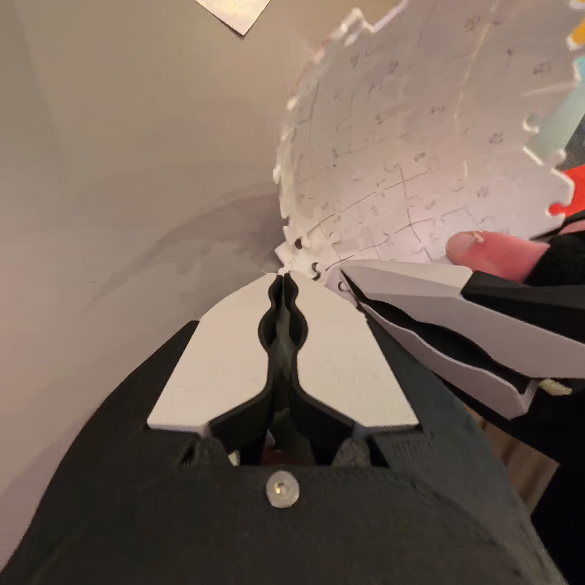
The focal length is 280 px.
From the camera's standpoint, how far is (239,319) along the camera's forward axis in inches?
3.70

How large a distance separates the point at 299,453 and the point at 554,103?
17.5 centimetres

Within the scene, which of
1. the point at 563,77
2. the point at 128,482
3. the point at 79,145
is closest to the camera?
the point at 128,482

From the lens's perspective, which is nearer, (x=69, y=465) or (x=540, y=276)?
(x=69, y=465)

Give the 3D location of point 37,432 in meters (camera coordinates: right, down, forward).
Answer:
(-0.097, 0.053, 0.100)

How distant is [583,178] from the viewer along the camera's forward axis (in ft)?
3.426

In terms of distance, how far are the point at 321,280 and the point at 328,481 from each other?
0.114 metres

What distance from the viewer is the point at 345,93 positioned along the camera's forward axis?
96mm

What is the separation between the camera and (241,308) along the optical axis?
0.325ft

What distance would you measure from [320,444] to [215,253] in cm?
9.8

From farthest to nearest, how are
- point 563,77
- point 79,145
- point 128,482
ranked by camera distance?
point 79,145, point 563,77, point 128,482

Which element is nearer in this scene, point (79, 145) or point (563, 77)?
point (563, 77)

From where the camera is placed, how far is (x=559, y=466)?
0.652 feet

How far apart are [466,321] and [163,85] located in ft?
0.577

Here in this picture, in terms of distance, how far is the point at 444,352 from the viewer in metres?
0.127

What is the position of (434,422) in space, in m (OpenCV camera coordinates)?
(0.032, 0.030, 0.064)

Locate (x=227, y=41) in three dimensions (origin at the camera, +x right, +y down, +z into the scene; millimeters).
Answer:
(-37, -138, 154)

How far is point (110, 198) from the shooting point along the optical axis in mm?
121

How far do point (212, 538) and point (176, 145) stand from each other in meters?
0.152

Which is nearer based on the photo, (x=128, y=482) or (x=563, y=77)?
(x=128, y=482)

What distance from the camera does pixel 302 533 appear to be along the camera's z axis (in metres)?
0.043

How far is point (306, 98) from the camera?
0.293ft

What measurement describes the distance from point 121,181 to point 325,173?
0.092m
